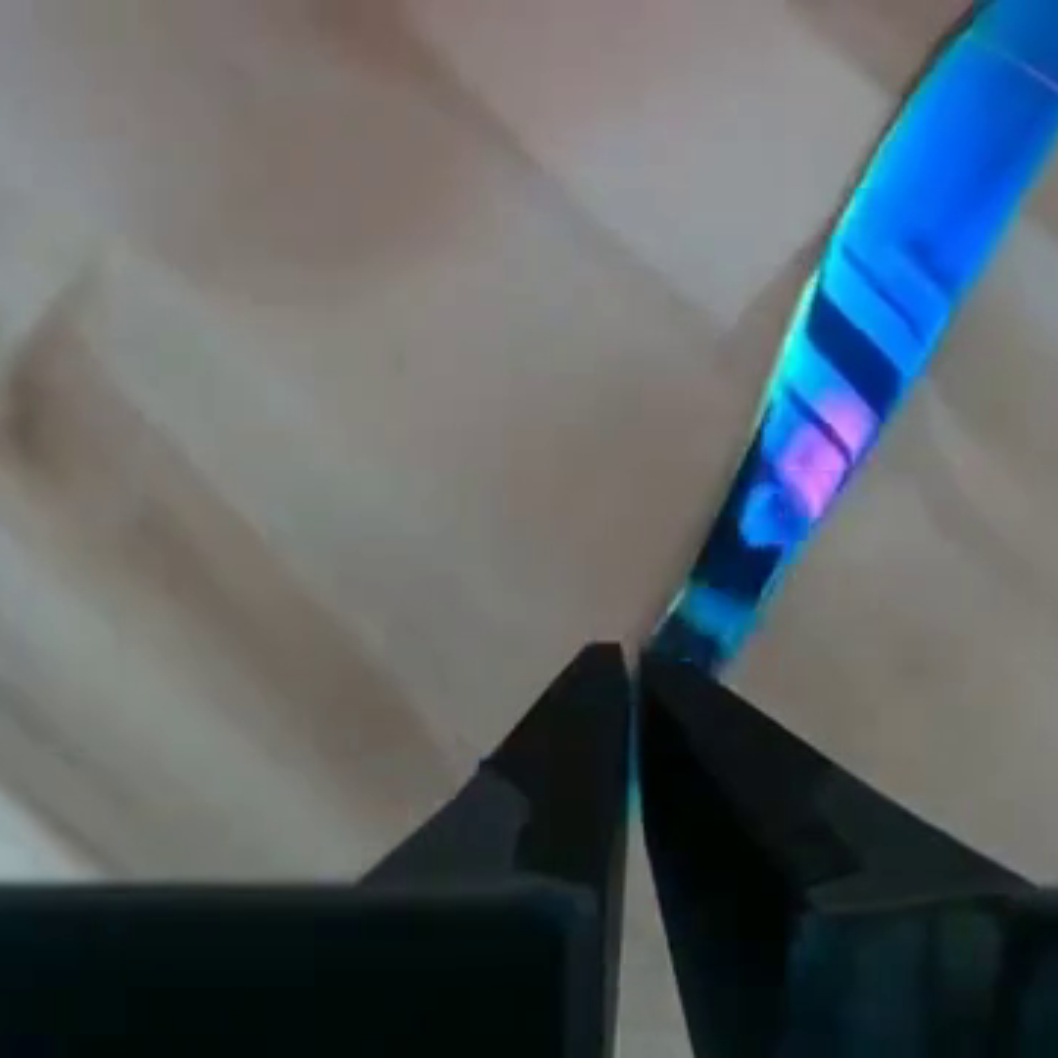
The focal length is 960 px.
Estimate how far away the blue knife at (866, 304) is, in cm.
13.2
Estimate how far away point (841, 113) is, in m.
0.134
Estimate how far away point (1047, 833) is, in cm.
13.8
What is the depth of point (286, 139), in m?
0.141
